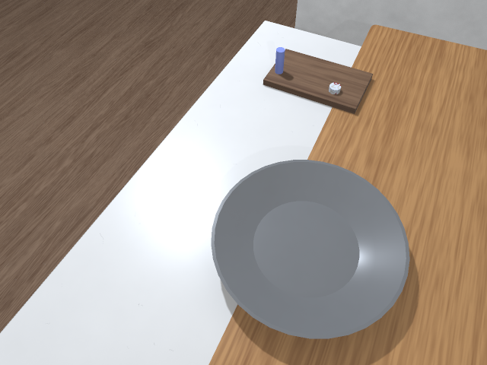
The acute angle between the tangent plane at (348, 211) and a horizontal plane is 24 deg.
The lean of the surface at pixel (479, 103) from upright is 90 deg.
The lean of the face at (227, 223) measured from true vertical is 57 deg.
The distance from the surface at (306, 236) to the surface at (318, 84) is 22 centimetres.
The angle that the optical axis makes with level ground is 55 deg.
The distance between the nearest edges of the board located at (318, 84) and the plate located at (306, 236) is 11 centimetres.
